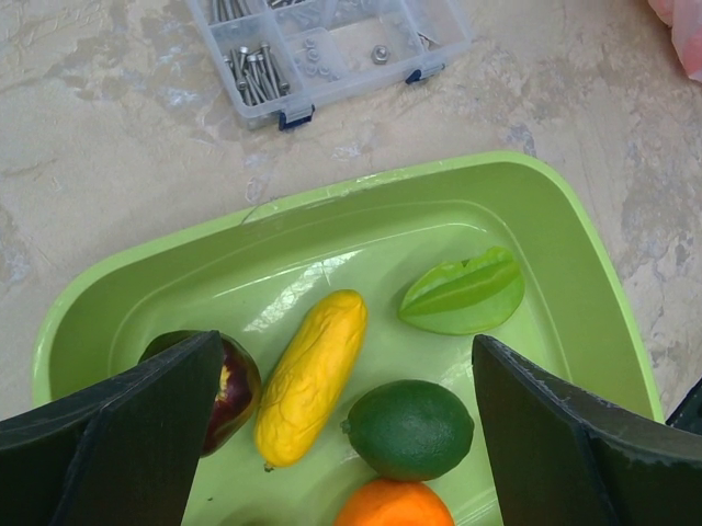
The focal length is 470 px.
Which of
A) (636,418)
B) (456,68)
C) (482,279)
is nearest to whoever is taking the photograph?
(636,418)

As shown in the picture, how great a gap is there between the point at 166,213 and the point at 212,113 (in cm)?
8.4

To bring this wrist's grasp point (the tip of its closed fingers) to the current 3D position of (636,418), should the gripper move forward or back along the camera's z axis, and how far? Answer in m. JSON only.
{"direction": "back", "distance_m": 0.065}

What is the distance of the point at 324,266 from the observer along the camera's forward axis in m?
0.353

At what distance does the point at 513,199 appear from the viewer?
1.160ft

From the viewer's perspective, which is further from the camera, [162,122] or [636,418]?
[162,122]

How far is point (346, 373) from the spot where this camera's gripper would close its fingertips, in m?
0.162

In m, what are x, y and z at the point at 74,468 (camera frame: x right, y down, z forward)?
(-0.043, 0.032, 0.074)

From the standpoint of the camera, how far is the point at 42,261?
318mm

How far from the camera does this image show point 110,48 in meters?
0.350

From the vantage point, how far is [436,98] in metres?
0.403

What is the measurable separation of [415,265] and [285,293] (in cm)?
10.3

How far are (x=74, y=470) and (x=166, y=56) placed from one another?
353 millimetres

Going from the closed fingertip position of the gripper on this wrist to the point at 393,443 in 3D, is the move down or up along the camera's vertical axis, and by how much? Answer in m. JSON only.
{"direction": "down", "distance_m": 0.086}

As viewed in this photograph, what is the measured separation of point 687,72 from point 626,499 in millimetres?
550

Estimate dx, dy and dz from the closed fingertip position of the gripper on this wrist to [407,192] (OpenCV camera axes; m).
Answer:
(0.040, -0.073, 0.169)

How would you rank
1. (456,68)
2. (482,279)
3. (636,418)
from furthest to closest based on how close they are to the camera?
(456,68) > (482,279) > (636,418)

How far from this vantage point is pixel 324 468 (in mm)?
329

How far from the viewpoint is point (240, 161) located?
0.357 metres

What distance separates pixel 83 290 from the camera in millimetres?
247

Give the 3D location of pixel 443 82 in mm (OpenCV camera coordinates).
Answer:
(81, -157, 408)

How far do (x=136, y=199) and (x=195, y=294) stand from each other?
80mm

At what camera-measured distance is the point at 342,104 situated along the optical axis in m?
0.384

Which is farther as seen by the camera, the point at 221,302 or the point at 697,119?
the point at 697,119

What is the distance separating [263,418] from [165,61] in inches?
10.58

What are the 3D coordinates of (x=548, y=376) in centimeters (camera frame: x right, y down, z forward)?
(4.5, 2.6, 10.5)
